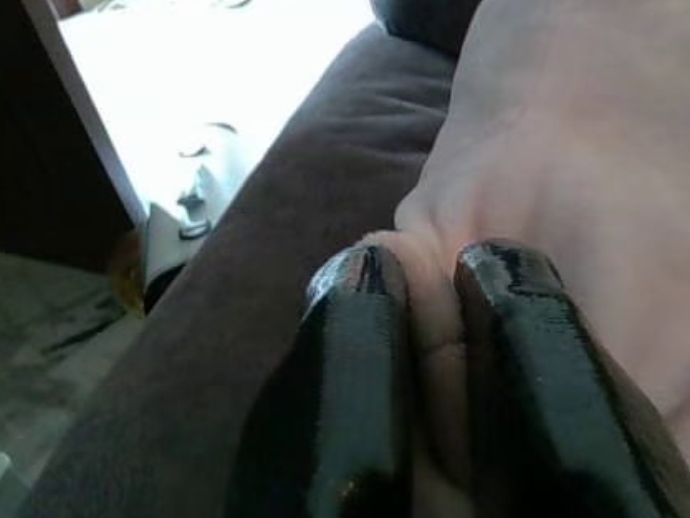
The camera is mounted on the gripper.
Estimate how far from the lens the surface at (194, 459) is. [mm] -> Roughly 279 mm
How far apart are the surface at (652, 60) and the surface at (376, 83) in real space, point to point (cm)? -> Roughly 35.2 cm
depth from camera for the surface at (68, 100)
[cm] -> Roughly 95.3 cm
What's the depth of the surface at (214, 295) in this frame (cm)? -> Roughly 35.6 cm
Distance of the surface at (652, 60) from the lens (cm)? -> Roughly 16.6 cm
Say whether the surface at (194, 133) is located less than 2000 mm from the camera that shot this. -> Yes
